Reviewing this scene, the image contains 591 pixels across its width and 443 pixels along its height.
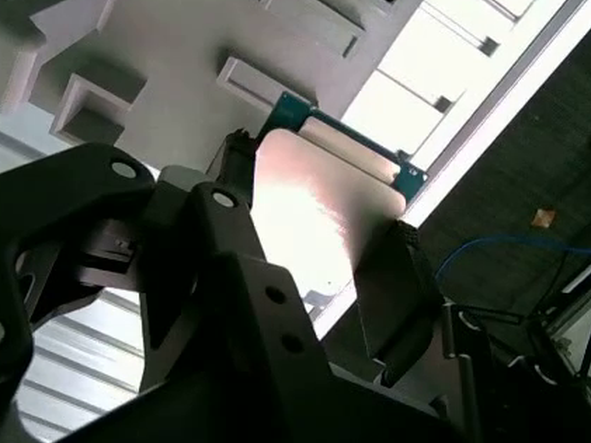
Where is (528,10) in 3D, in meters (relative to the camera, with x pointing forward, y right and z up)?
(0.314, 0.128, 0.116)

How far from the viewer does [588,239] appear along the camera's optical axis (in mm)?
1357

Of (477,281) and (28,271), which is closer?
(28,271)

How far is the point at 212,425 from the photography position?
70 mm

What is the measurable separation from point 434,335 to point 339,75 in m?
0.23

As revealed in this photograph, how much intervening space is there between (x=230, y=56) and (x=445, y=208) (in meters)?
1.08

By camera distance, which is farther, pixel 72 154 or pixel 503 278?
pixel 503 278

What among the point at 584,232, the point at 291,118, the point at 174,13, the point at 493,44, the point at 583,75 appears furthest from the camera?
the point at 584,232

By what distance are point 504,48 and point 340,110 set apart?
9.8cm

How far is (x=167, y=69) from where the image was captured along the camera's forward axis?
31.5 cm

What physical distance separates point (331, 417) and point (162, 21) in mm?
277

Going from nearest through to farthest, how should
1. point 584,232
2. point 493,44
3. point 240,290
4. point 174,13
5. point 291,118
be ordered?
point 240,290 < point 291,118 < point 174,13 < point 493,44 < point 584,232

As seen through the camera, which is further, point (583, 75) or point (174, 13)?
point (583, 75)

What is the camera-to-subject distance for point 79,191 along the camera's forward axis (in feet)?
0.32

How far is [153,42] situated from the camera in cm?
30.7

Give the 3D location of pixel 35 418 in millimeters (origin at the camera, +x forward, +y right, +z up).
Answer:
(455, -222, -168)

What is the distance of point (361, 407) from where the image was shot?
3.28 inches

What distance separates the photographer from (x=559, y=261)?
54.72 inches

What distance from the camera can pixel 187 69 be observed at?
1.034 feet

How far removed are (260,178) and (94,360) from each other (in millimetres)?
338

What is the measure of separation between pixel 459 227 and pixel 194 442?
4.390 feet

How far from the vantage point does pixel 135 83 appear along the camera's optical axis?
1.019 feet

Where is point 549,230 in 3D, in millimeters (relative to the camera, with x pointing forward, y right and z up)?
(1346, 604, -23)
